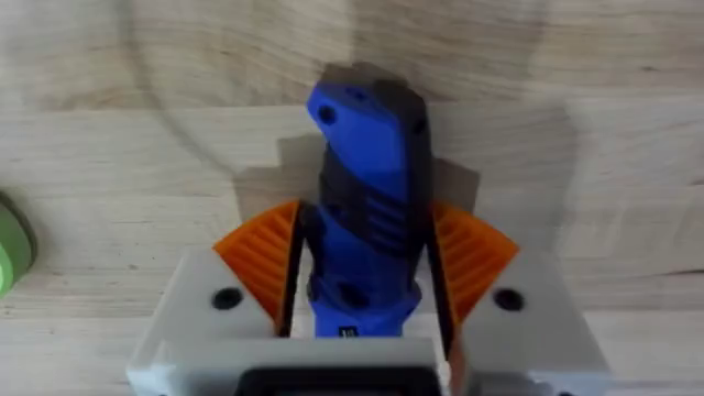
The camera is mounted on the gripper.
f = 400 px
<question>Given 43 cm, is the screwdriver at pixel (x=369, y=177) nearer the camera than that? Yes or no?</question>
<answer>Yes.</answer>
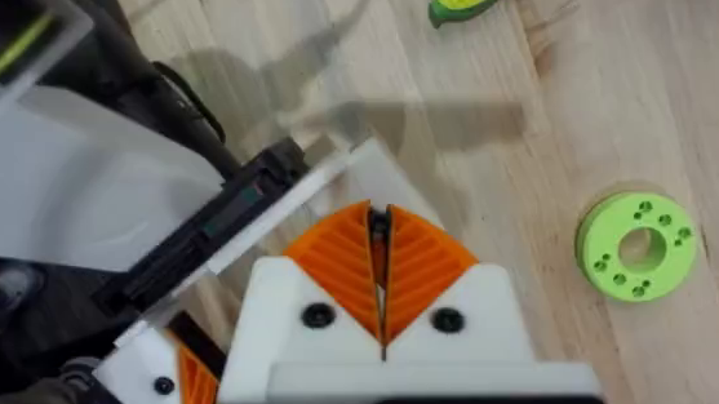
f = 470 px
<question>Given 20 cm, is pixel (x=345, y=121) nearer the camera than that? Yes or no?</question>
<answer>No.</answer>
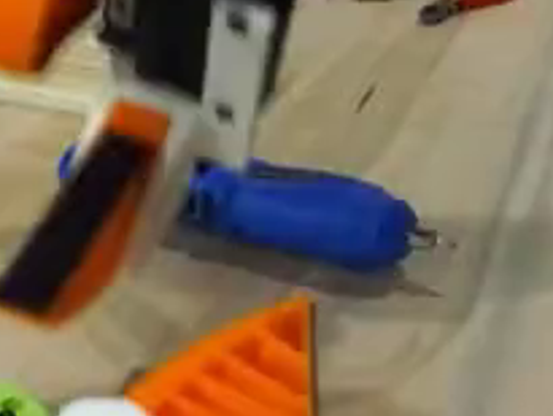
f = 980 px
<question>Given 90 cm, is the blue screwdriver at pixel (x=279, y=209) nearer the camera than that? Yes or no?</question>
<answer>Yes.</answer>
